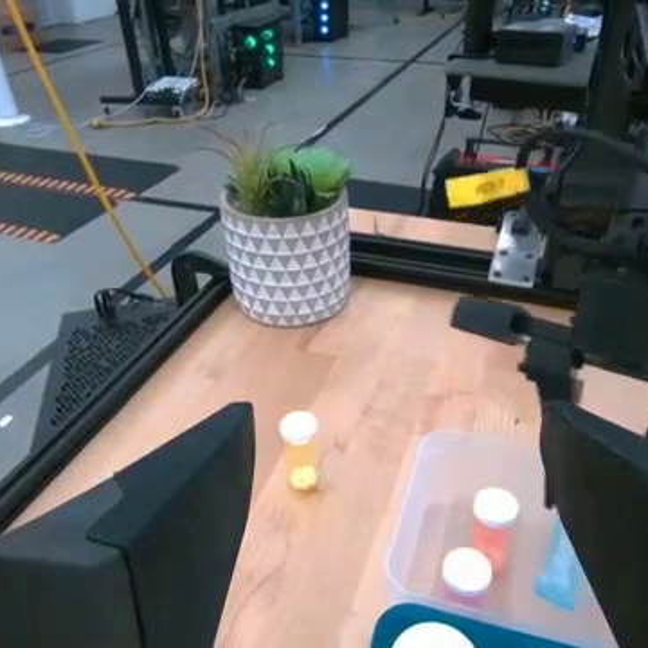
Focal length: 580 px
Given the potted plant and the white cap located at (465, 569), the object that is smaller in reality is the white cap.
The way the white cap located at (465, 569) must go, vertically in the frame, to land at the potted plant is up.
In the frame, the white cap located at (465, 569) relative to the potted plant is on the right.
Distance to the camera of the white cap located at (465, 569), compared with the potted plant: closer.
